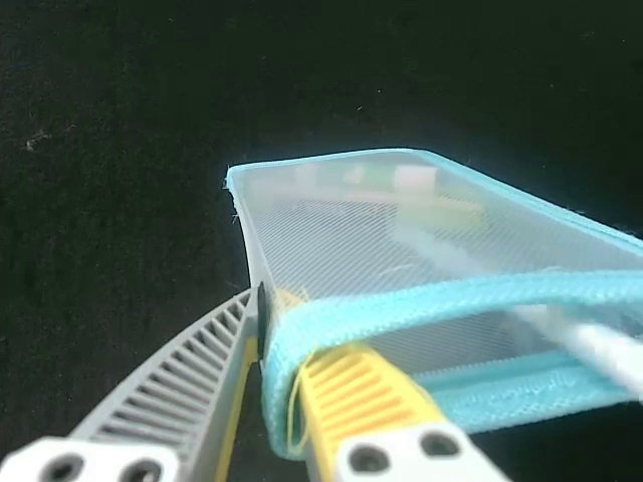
Looking through the camera, the spot at [466, 109] is about 34.0 cm away.
The spot at [552, 142] lies at roughly 32.5 cm from the camera.
The image puts the spot at [242, 147] at a depth of 33.6 cm.
The image puts the spot at [273, 121] at a depth of 34.4 cm.
Checking the spot at [153, 112] against the spot at [567, 403], the farther from the camera turns out to be the spot at [153, 112].
The 3D distance between the spot at [273, 121] and the spot at [567, 403] comes to 27.3 cm.
From the viewpoint of this photo, the spot at [265, 94] is 35.5 cm away.
